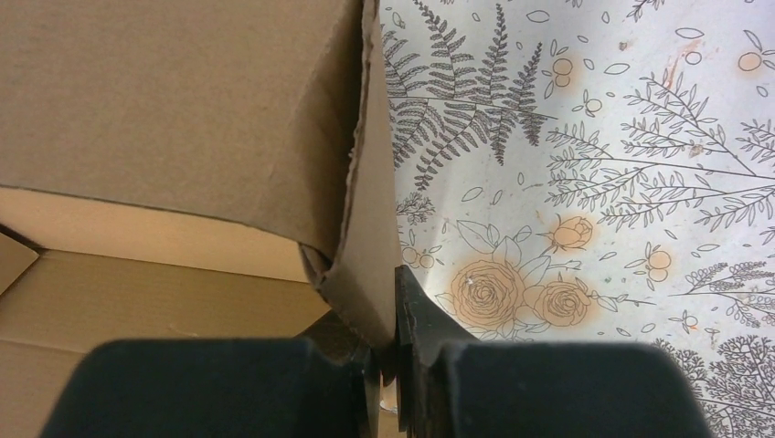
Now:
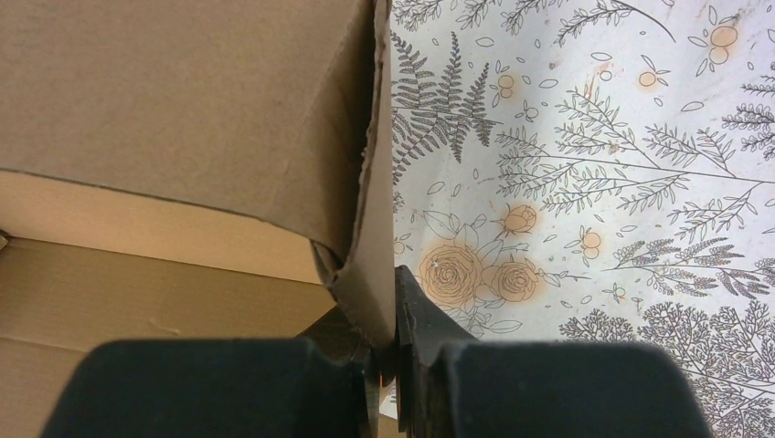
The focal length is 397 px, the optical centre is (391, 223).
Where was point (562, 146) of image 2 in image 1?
[630, 147]
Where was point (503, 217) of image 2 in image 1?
[551, 230]
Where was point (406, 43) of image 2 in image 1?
[440, 19]
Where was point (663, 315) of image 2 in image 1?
[745, 350]
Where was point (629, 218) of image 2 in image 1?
[709, 235]
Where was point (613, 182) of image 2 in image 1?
[693, 191]
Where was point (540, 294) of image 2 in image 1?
[592, 319]
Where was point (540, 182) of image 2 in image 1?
[599, 189]
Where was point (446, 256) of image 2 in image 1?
[482, 273]
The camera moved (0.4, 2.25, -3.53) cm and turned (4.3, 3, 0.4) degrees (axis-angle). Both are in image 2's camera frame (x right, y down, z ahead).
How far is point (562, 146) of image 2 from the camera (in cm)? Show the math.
In image 1: (630, 147)
Lens distortion: small
Without the rotation = (630, 147) rotated by (-4.3, -3, -0.4) degrees = (600, 178)
Parallax in x = 600 - 562 = 38 px
Pixels from centre = 600 - 391 = 209 px
Depth = (focal length · move right - pixels from centre · move ahead) / parallax = (397 · 0.4 - 209 · (-3.53)) / 38 = (158.8 - (-737.77)) / 38 = 896.57 / 38 = 23.6 cm
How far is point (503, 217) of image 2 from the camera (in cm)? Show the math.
In image 1: (551, 230)
Lens distortion: small
Without the rotation = (551, 230) rotated by (-4.3, -3, -0.4) degrees = (528, 258)
Parallax in y = 258 - 217 = 41 px
Pixels from centre = 258 - 223 = 35 px
Depth = (focal length · move down - pixels from centre · move ahead) / parallax = (397 · 2.25 - 35 · (-3.53)) / 41 = (893.25 - (-123.55)) / 41 = 1016.8 / 41 = 24.8 cm
